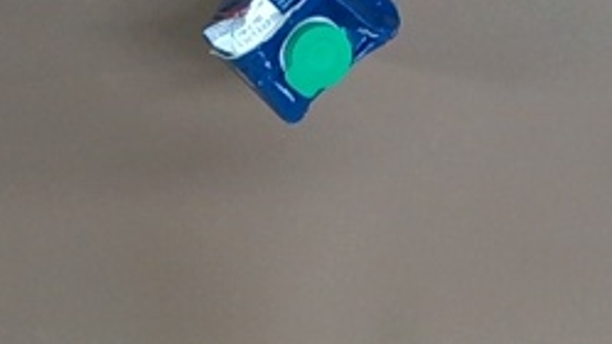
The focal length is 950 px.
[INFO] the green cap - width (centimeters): 3
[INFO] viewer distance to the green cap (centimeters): 45
